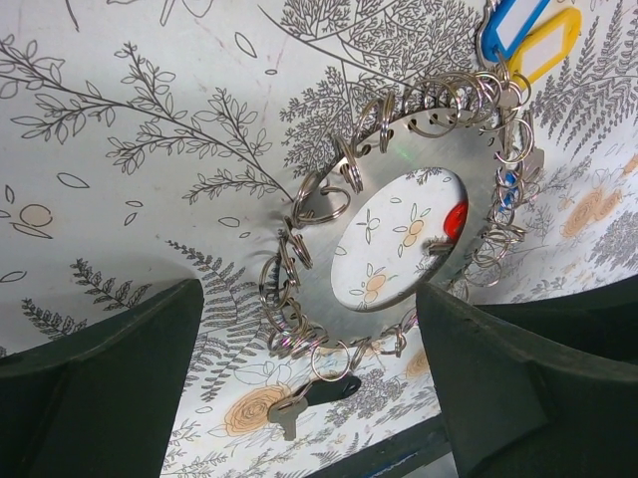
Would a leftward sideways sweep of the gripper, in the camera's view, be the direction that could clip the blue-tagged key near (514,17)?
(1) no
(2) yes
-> 1
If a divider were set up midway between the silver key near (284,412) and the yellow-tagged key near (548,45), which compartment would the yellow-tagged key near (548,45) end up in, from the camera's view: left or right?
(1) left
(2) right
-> 2
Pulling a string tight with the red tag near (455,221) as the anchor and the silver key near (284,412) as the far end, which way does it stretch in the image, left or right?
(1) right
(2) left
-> 2
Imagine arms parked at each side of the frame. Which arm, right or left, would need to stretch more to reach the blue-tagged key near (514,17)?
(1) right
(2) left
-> 2
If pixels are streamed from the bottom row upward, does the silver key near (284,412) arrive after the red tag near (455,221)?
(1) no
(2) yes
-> 1
